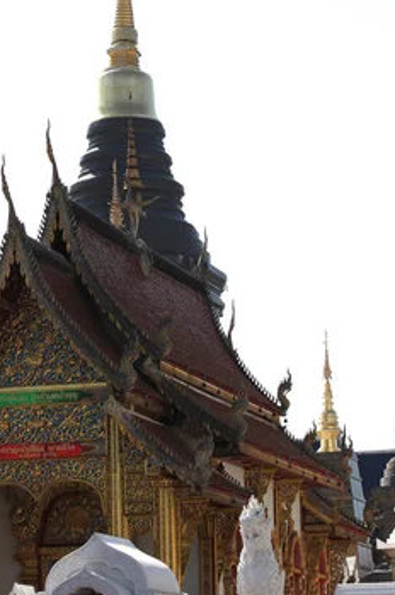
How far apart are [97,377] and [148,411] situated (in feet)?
3.14

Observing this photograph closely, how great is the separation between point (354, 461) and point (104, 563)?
1939 inches

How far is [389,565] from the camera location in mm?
48516

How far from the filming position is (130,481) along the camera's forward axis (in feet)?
80.4

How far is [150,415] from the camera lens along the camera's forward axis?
25354 mm

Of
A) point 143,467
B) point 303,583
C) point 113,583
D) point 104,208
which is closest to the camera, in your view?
point 113,583

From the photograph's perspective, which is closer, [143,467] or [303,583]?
[143,467]

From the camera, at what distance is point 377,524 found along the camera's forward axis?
53268 millimetres

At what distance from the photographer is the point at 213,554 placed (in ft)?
84.3

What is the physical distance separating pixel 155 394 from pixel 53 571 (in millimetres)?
5160

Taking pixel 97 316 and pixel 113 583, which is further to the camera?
pixel 97 316

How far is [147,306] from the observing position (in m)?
28.1

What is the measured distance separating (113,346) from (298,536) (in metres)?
6.19

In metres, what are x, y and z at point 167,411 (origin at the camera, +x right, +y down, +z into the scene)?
(-0.36, 1.40, 25.61)

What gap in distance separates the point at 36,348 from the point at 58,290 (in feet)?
2.46

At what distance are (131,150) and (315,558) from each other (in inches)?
453

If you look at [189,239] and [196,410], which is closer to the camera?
[196,410]

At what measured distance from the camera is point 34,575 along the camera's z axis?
26.1 metres

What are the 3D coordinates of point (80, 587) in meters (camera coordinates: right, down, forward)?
(-1.12, 2.77, 20.00)

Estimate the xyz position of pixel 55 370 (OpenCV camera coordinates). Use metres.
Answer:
(-1.70, 0.88, 25.05)

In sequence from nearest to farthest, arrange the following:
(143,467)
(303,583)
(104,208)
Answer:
(143,467), (303,583), (104,208)

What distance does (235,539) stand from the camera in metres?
26.1

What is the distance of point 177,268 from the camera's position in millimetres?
31311
